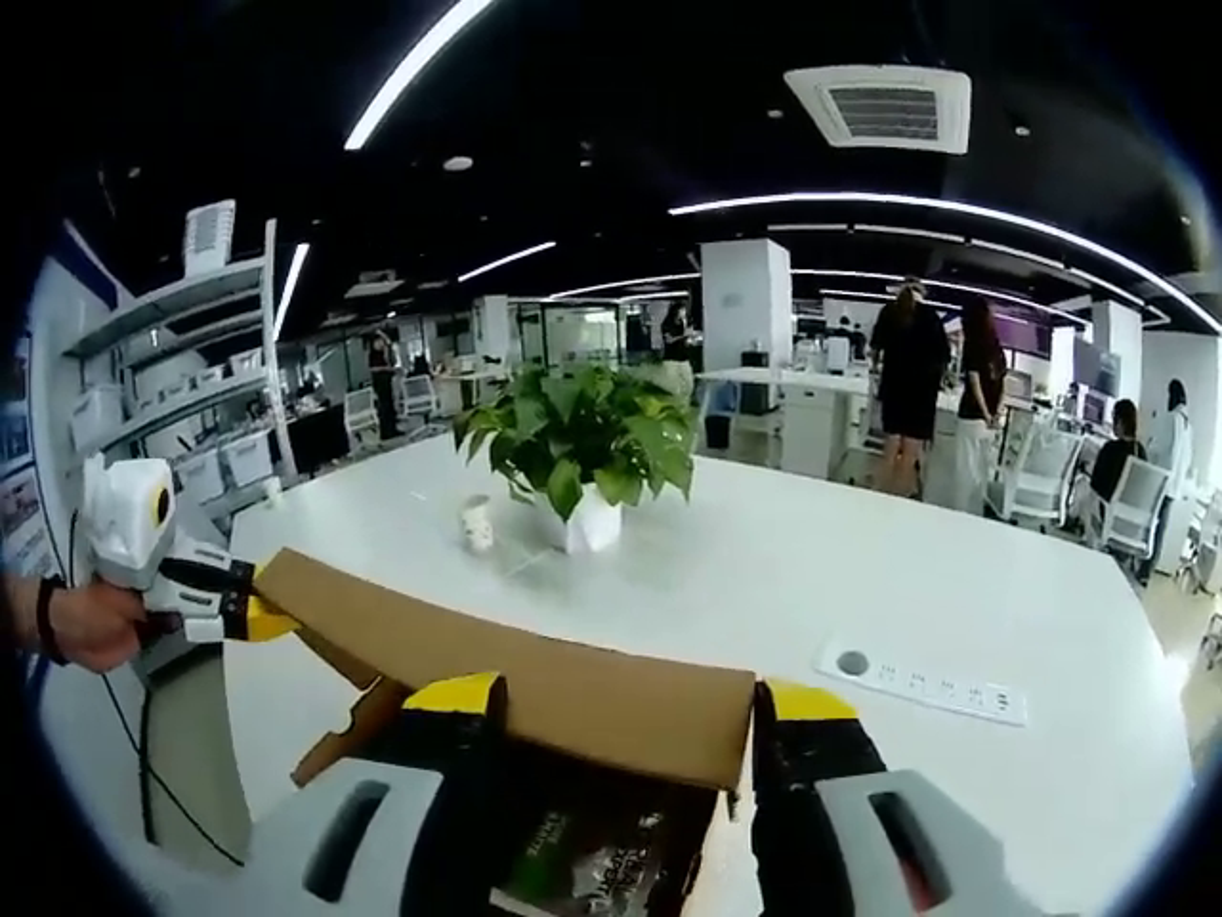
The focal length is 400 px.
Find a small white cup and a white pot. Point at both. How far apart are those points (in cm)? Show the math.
Small white cup: pixel (478, 524), depth ≈ 66.5 cm
White pot: pixel (592, 530), depth ≈ 65.1 cm
Offset across the image ≈ 20.2 cm
Depth offset = 66.5 - 65.1 = 1.4 cm
Distance = √(offset across the image² + depth offset²) = √(20.2² + 1.4²) = 20.2 cm
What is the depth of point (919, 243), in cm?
364.0
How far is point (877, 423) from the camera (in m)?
2.387
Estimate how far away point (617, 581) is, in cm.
58.4
